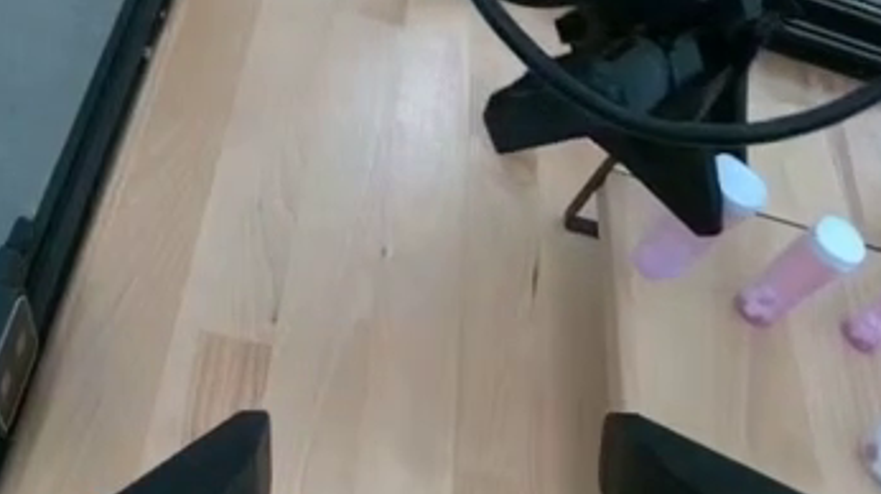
Question: Pulling the pinkish bottle at column 673, row 248 toward the side edge of the photo it's farthest from: right or left?
1: right 2: left
Answer: 2

Question: Taking horizontal pixel position as a number rising toward the right, does the pinkish bottle at column 673, row 248 score lower than the pink bottle at column 826, row 253?
1: no 2: yes
Answer: 2

